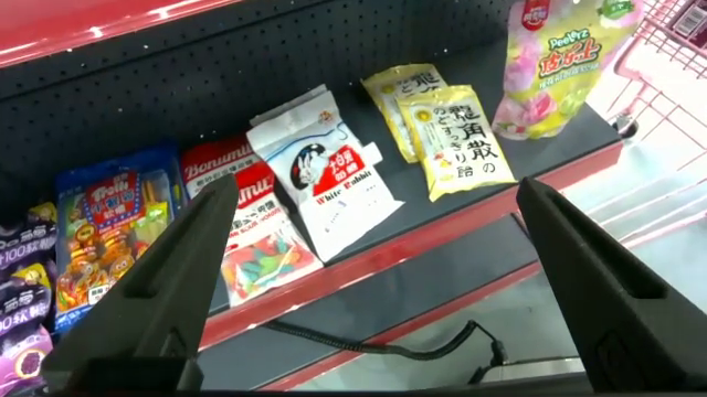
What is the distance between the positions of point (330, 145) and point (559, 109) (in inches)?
13.48

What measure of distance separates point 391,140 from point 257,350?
0.559 metres

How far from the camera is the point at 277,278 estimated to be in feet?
1.556

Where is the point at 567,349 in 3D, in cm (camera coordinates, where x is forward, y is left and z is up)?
(88.0, -52.4, -34.1)

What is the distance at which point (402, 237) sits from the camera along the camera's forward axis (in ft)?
1.662

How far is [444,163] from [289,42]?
28.7 centimetres

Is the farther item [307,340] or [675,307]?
[307,340]

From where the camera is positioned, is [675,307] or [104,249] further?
[104,249]

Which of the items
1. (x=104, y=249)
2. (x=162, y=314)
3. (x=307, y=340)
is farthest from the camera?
(x=307, y=340)

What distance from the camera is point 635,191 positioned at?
1.040 meters

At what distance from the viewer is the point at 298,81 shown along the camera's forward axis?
583 mm

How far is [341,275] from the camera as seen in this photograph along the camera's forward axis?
50.4 cm

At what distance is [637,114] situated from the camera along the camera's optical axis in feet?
3.566

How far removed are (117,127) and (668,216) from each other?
1.287m

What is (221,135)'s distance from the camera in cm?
59.9

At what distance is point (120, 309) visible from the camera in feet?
0.246

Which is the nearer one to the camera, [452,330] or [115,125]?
[115,125]

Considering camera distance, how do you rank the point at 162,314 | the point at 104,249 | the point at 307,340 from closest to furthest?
the point at 162,314 < the point at 104,249 < the point at 307,340

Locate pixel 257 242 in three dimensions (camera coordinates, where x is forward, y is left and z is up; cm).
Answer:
(48.0, 12.3, -4.5)

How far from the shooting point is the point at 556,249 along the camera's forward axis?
107 millimetres

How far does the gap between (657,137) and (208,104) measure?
1292 millimetres

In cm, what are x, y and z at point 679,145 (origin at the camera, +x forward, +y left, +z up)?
(109.6, -99.6, 19.5)

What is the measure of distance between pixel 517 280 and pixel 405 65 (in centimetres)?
59.5
